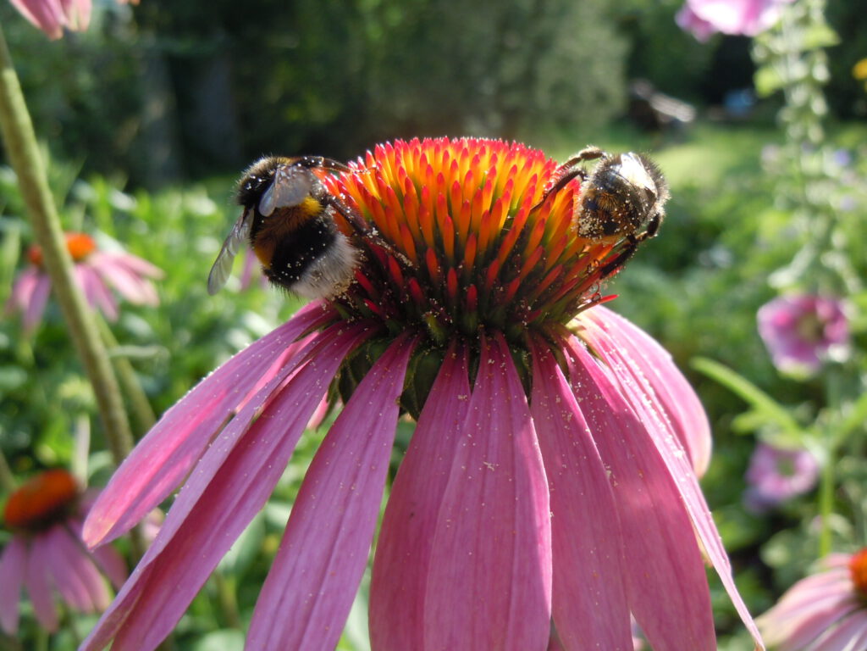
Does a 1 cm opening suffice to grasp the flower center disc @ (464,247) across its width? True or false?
False
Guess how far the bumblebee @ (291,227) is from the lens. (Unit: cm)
13.1
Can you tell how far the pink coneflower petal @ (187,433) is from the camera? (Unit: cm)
12.9
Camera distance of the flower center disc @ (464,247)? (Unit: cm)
13.6
